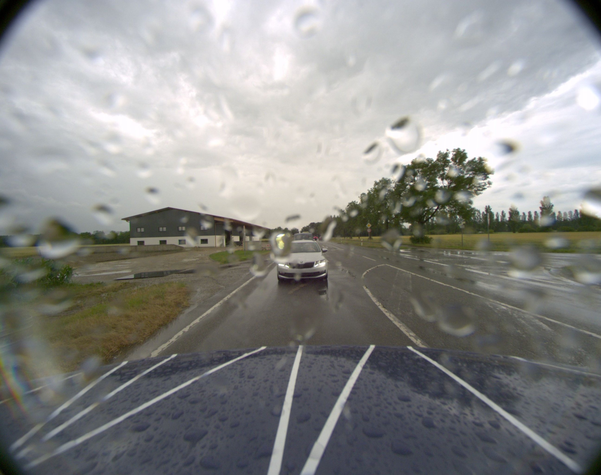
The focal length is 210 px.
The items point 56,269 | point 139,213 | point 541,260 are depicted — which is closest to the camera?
point 56,269

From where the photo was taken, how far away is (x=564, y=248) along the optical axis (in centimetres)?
1976

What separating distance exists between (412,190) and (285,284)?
27.7 m

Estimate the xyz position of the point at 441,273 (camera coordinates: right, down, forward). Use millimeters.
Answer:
(5820, 1401, 8802)

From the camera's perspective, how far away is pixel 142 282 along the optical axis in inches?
447

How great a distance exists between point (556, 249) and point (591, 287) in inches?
703

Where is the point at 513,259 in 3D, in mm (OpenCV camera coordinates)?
(13644, 1243, 13591)

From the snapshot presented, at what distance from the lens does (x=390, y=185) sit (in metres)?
33.6

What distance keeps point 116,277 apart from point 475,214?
1360 inches

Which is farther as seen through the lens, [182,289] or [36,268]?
[36,268]

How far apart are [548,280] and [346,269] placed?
7173 millimetres

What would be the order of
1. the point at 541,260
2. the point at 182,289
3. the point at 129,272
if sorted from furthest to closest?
the point at 129,272
the point at 541,260
the point at 182,289

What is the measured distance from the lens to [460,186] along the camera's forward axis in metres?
26.8

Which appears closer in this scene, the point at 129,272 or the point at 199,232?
the point at 129,272

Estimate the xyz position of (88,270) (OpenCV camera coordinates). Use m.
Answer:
(-17.58, 2.56, 17.43)

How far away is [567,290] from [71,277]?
18.5 m

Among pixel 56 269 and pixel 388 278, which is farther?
pixel 56 269

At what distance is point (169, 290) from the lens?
7393mm

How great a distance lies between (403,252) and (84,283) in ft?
77.1

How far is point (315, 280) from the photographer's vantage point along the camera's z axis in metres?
7.05

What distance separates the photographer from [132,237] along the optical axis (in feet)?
179

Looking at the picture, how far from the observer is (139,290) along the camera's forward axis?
886 centimetres

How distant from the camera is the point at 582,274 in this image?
7.44 meters
